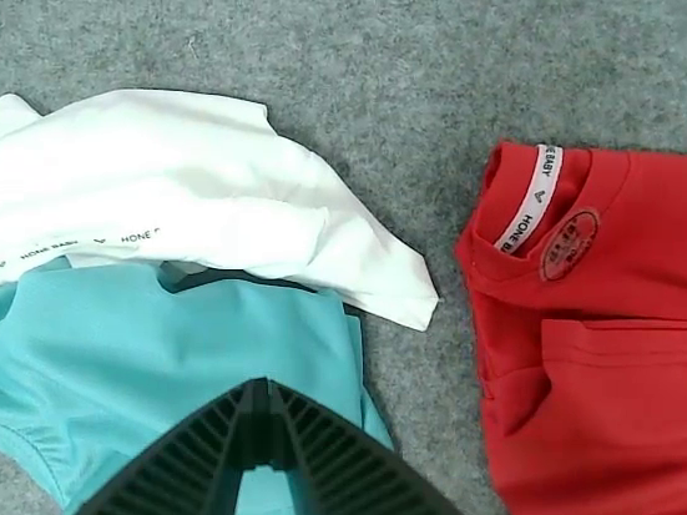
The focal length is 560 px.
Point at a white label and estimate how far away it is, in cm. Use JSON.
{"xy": [536, 200], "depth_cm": 24.4}
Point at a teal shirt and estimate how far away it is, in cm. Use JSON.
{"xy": [62, 368], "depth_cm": 20.7}
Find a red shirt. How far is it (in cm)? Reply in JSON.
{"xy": [586, 302], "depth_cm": 25.4}
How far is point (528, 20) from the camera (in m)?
0.272
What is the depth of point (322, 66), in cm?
27.7
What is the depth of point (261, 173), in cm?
24.3
